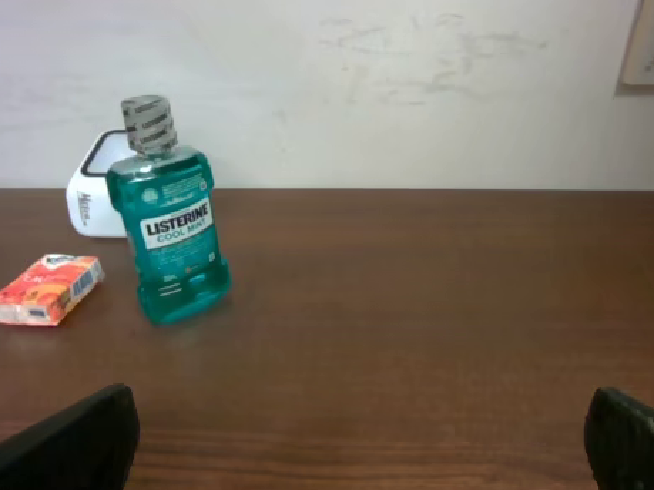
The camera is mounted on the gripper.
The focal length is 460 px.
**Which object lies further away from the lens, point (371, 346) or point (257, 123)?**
Point (257, 123).

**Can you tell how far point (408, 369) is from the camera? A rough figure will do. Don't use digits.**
Three hundred forty millimetres.

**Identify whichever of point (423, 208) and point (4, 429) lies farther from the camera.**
Point (423, 208).

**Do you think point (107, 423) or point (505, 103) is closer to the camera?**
Point (107, 423).

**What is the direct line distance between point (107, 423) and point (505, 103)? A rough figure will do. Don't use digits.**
Six hundred eighteen millimetres.

